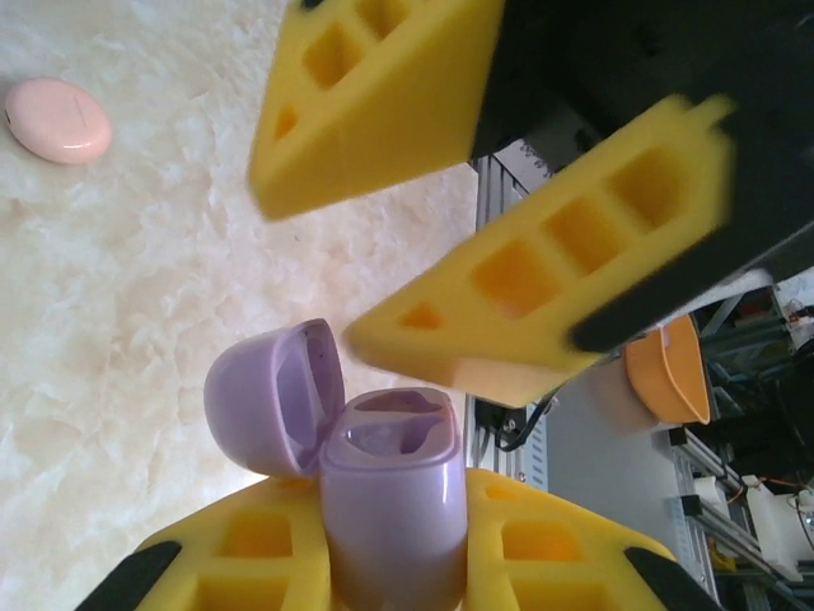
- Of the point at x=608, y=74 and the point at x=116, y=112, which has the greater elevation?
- The point at x=608, y=74 is higher.
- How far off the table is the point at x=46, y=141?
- Its height is 0.6 inches.
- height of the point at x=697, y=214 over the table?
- Its height is 10.6 inches.
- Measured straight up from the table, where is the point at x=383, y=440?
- Its height is 8.8 inches.
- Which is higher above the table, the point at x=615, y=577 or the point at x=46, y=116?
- It's the point at x=615, y=577.
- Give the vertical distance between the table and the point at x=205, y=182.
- It's 0.0 inches up.
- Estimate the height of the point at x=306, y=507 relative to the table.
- Its height is 8.5 inches.
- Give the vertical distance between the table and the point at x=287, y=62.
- Its height is 8.8 inches.
